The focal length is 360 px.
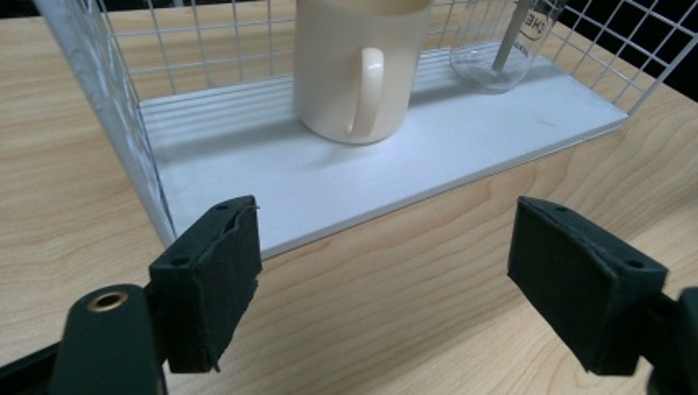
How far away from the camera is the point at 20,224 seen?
0.199 metres

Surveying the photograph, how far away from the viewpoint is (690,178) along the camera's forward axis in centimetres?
31.0

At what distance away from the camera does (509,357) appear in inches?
7.46

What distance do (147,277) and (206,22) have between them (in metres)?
0.286

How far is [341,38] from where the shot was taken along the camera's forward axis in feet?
0.640

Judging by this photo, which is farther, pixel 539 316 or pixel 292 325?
pixel 539 316

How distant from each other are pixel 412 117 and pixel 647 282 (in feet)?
0.761

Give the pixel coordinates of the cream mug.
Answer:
[359,66]

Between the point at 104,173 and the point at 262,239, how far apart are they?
121mm

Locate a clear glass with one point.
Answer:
(506,41)

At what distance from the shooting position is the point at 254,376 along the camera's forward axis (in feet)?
0.549

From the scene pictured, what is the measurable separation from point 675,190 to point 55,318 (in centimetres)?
43.9

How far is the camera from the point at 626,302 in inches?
2.54

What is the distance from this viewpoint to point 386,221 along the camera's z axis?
0.236 m

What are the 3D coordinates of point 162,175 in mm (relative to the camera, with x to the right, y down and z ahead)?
(-113, -14, 215)

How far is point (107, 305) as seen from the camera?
0.063 metres

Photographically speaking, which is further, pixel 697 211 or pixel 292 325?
pixel 697 211

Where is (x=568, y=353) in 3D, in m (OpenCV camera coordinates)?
(0.121, 0.086, 0.195)

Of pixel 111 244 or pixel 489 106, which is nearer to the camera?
pixel 111 244
